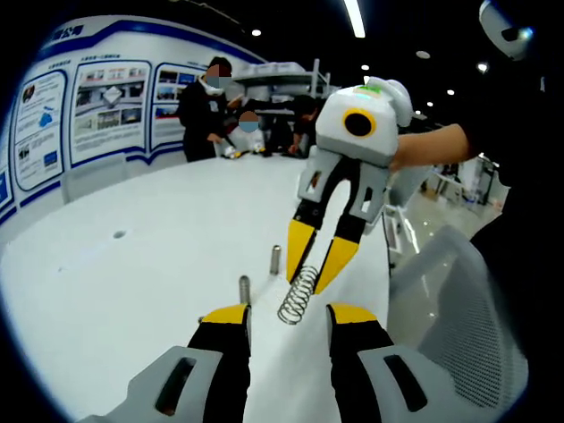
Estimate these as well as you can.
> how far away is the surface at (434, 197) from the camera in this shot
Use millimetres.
It's 4021 millimetres away.
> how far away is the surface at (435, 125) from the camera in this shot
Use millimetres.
It's 3782 millimetres away.
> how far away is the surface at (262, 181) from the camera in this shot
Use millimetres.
It's 838 millimetres away.
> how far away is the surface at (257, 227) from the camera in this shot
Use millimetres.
It's 472 millimetres away.
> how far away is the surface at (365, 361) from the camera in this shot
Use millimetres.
It's 47 millimetres away.
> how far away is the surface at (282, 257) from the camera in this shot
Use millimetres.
It's 376 millimetres away.
